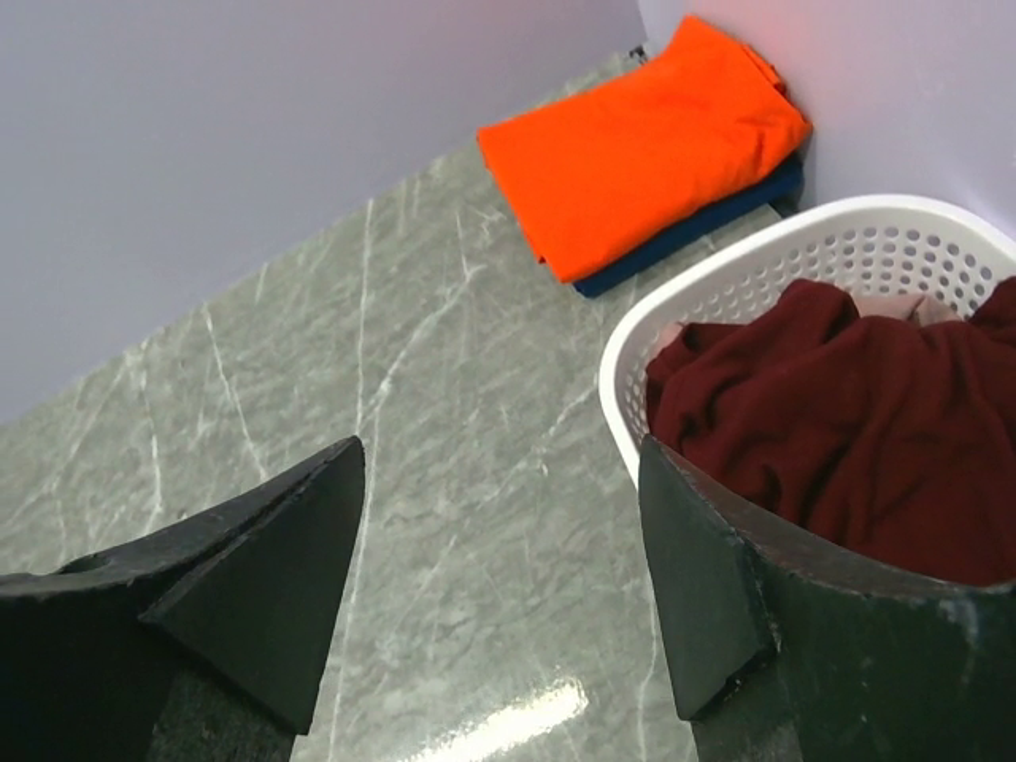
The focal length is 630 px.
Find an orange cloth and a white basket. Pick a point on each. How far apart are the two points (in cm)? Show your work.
Orange cloth: at (600, 167), depth ≈ 52.6 cm
White basket: at (869, 245), depth ≈ 39.7 cm
Difference in the image plane ≈ 18.1 cm
Depth difference = 52.6 − 39.7 = 12.9 cm
Distance = √(difference in the image plane² + depth difference²) = √(18.1² + 12.9²) = 22.2 cm
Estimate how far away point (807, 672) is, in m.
0.062
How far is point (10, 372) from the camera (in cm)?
74.4
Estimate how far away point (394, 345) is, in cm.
59.5
